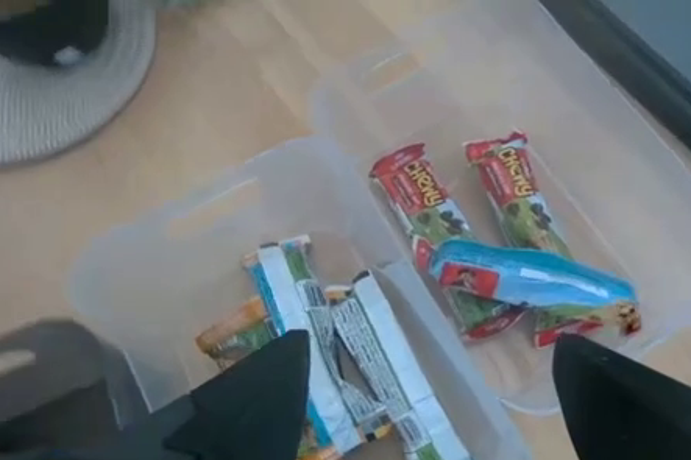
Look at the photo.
forward gap from the gripper tips along the approach axis to the translucent white bin near (158,281) (m): 0.180
the translucent white bin near (158,281) sideways correction (m; count right as positive): -0.142
